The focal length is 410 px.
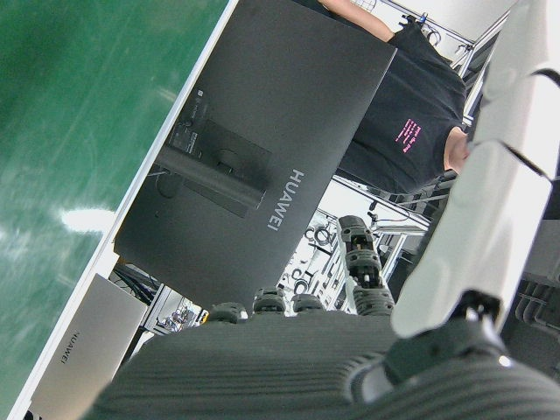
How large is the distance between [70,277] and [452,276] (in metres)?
0.24

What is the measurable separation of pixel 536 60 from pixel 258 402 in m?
0.09

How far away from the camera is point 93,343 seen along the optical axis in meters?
0.77

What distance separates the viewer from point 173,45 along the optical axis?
23.0cm

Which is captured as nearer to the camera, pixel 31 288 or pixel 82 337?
pixel 31 288

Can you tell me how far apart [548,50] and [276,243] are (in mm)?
579

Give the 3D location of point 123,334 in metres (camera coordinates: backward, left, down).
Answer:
(-0.754, 0.292, 0.226)

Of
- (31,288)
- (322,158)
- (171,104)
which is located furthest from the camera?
(322,158)

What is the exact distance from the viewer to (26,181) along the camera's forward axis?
17.0 cm

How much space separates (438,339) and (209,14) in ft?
0.81

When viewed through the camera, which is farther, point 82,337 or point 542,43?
point 82,337

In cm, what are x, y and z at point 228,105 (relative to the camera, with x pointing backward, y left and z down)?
(-62.4, 8.1, -16.5)

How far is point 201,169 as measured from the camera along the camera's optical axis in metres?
0.57

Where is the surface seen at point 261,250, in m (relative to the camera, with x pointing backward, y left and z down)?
(-0.659, 0.033, 0.061)

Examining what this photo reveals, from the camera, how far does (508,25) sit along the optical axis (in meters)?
0.09

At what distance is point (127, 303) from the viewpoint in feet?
2.48

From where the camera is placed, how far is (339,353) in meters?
0.08

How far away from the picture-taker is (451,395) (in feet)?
0.20

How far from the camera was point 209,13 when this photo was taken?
0.834ft

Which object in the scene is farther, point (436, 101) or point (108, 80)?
point (436, 101)

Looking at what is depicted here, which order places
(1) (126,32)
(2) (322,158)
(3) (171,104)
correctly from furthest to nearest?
(2) (322,158)
(3) (171,104)
(1) (126,32)

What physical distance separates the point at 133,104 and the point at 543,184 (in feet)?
0.66

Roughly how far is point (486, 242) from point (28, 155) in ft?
0.55
